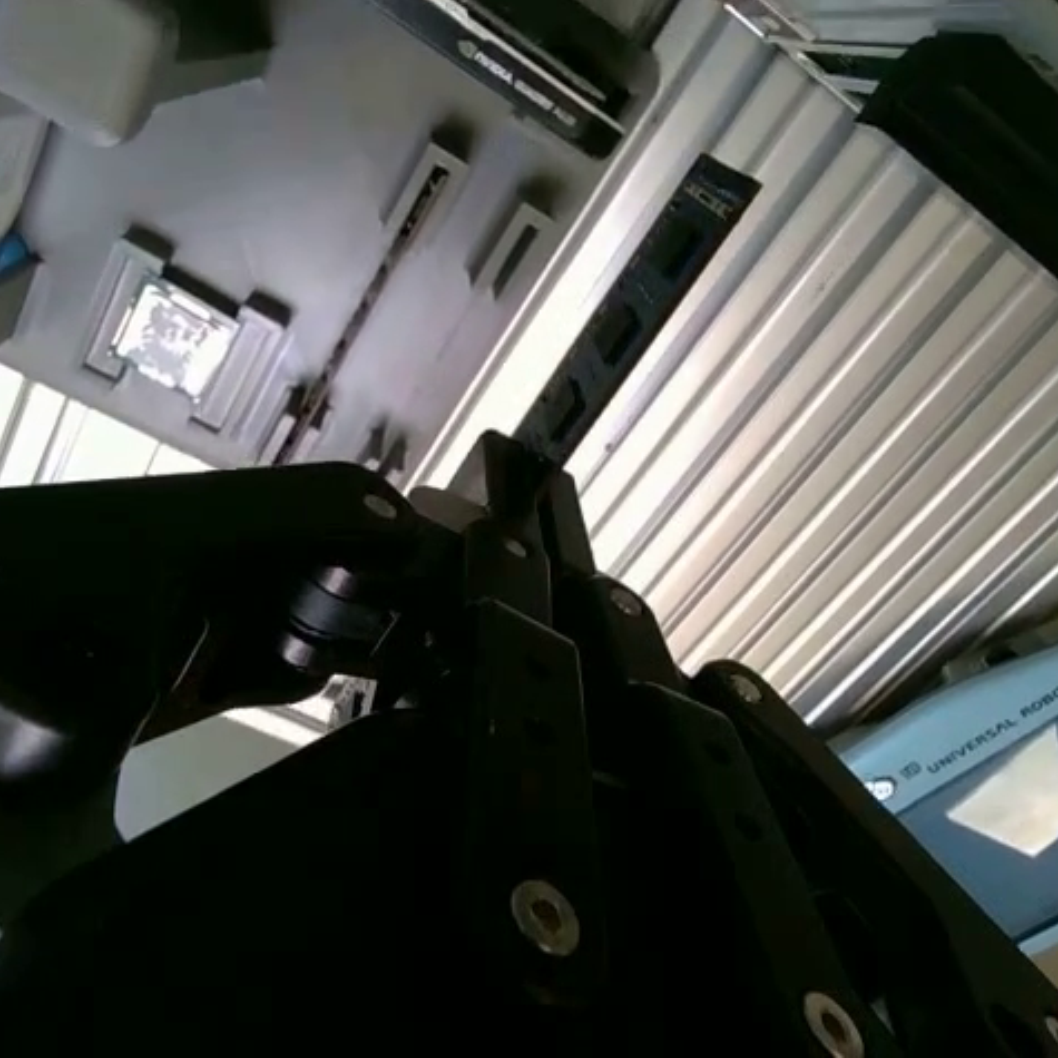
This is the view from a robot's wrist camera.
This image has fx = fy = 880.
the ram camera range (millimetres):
137
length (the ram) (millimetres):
54
